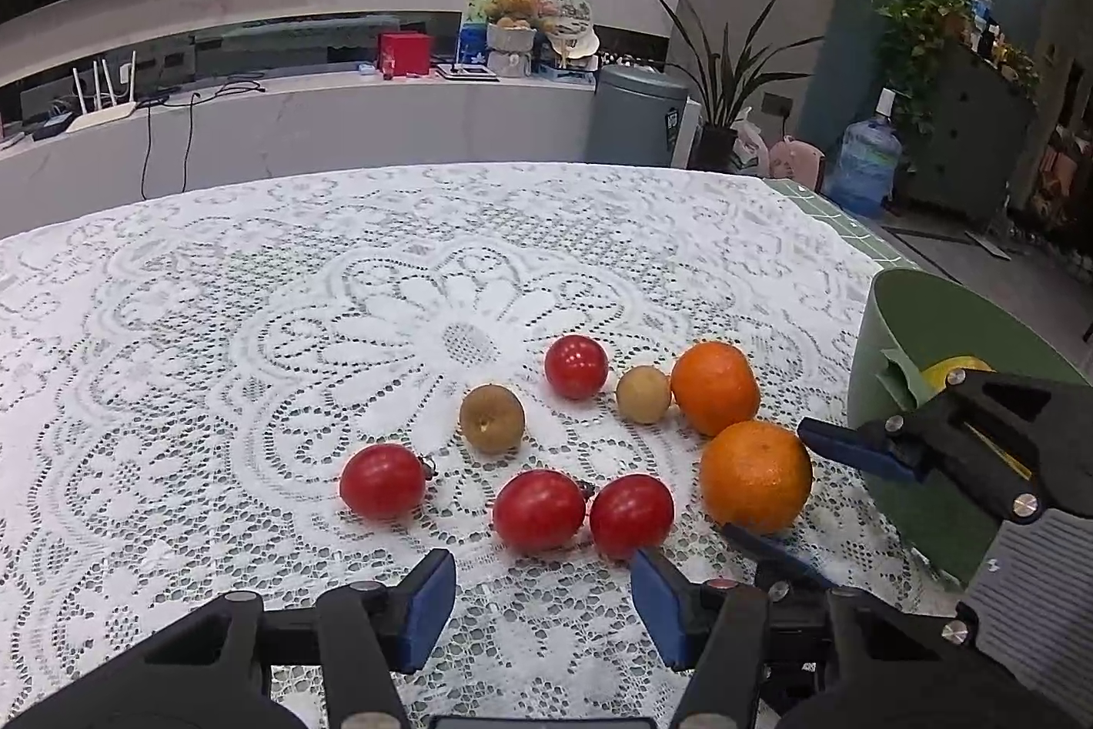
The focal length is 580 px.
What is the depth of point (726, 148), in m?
1.790
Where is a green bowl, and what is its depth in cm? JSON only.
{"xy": [921, 318], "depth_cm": 28.4}
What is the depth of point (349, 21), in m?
1.309
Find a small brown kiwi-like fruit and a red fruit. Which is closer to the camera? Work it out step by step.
Small brown kiwi-like fruit: pixel (493, 419), depth ≈ 22.7 cm
Red fruit: pixel (575, 363), depth ≈ 25.7 cm
Comparison: 22.7 < 25.7
Closer to the camera: small brown kiwi-like fruit
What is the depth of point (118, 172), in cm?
106.9
